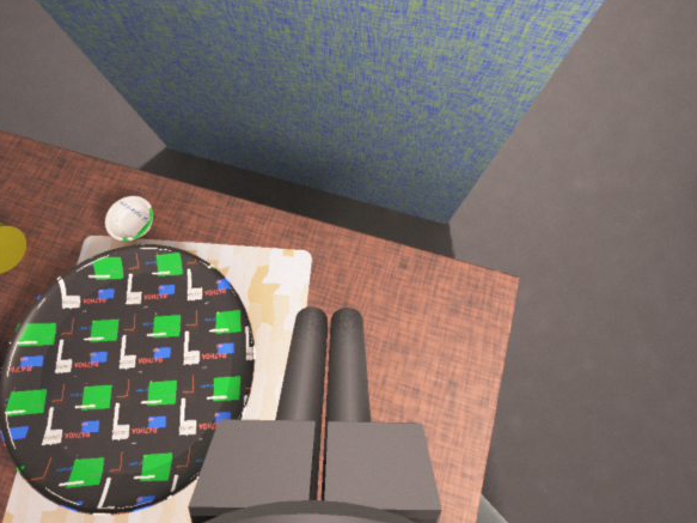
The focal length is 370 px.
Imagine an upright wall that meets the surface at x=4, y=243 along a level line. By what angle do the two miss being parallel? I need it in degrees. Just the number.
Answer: 0
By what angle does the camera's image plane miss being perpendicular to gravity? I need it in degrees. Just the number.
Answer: 14
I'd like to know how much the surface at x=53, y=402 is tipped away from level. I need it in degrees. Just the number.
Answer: 0
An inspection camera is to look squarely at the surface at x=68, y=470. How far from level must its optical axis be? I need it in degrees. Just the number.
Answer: 68
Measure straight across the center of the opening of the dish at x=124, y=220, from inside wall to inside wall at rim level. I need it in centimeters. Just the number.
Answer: 4.5
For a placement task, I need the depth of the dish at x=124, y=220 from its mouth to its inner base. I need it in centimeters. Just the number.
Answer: 1.3
